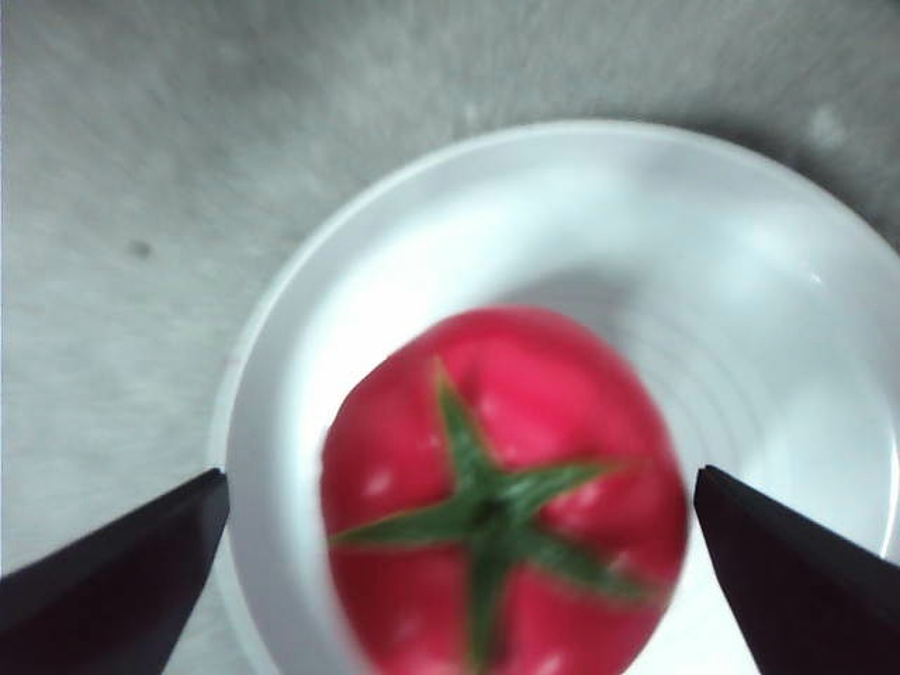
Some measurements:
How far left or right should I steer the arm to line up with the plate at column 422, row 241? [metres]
It comes to 0.011 meters left.

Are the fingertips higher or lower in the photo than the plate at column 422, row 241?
The fingertips are lower in the photo.

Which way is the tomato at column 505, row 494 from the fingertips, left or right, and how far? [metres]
0.006 meters right, roughly.

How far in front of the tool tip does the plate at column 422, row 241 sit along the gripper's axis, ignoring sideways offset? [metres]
Roughly 0.058 meters.

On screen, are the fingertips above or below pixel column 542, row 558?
The fingertips appear above pixel column 542, row 558 in the picture.

